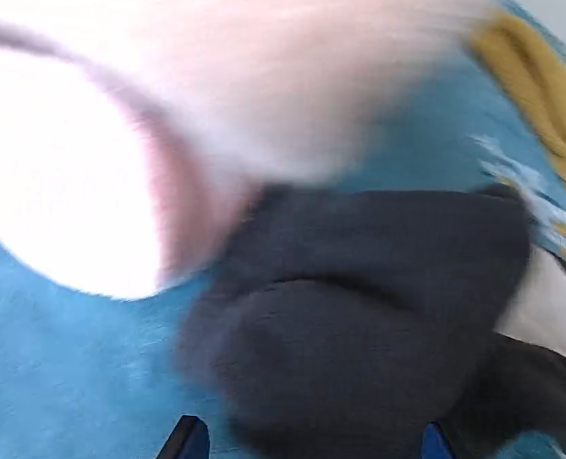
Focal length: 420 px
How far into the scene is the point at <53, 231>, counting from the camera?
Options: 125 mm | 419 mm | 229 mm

125 mm

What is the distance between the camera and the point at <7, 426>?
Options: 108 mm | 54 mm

108 mm

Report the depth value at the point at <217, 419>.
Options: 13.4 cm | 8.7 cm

13.4 cm

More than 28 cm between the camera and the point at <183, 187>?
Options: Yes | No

No

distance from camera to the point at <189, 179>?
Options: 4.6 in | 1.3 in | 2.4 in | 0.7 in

4.6 in

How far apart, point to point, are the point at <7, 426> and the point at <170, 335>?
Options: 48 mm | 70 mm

70 mm

